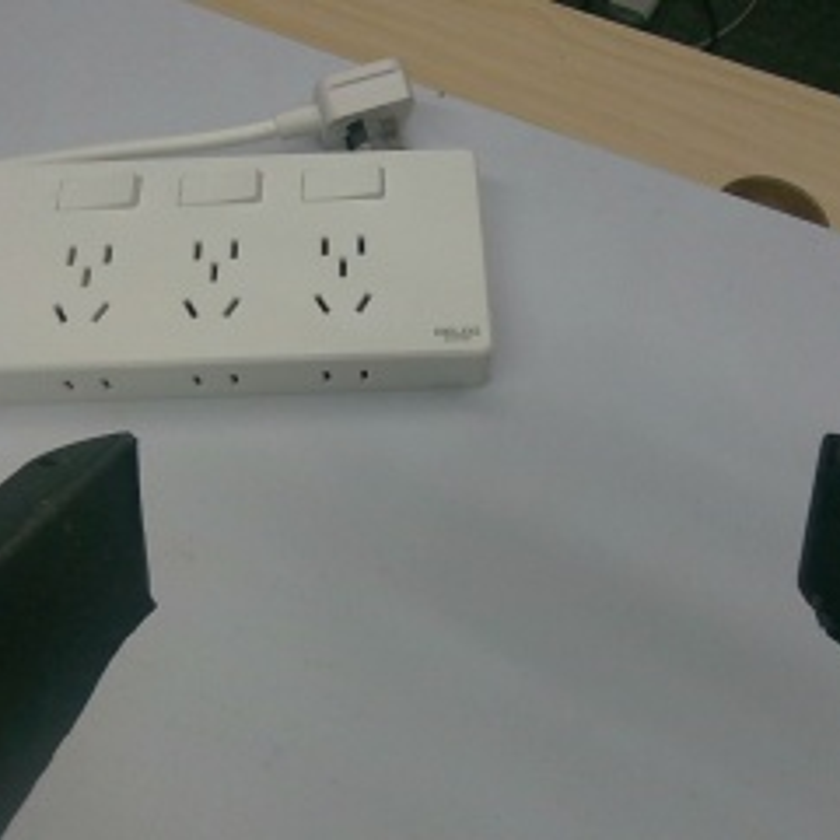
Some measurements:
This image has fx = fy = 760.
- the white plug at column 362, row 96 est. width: 35 millimetres.
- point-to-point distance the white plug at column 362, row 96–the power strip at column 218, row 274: 87 millimetres.
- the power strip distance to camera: 256 millimetres.
